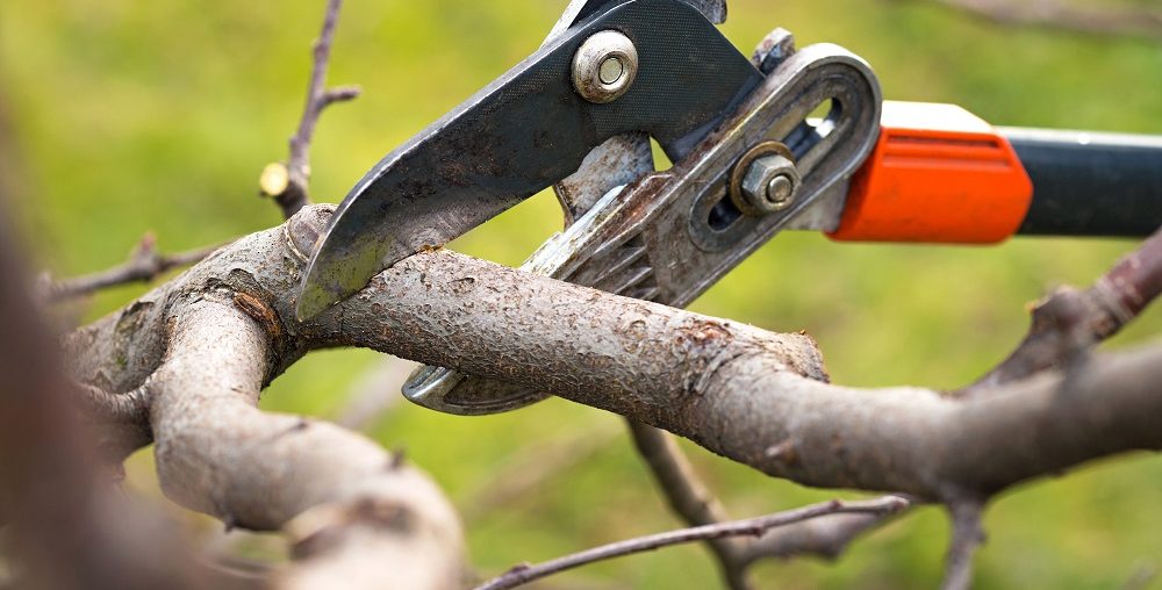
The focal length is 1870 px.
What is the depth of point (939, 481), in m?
0.38
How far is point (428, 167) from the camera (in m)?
0.46
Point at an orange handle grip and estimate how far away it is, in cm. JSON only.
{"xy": [935, 180], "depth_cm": 52.8}
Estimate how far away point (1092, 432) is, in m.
0.36
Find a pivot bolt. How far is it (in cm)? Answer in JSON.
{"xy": [604, 66], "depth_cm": 47.3}
